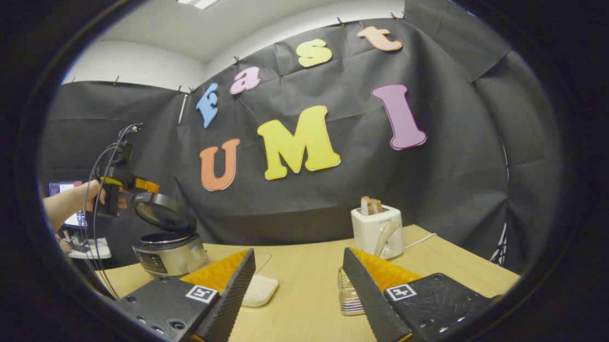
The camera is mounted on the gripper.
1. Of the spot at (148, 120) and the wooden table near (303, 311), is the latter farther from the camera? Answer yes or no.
no
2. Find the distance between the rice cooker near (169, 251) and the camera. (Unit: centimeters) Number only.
35.7
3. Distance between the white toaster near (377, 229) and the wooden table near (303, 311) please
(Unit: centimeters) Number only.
30.2
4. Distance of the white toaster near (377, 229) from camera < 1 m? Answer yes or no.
yes
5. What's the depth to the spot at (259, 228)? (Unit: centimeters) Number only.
80.6
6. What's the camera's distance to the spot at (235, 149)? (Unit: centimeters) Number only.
91.1
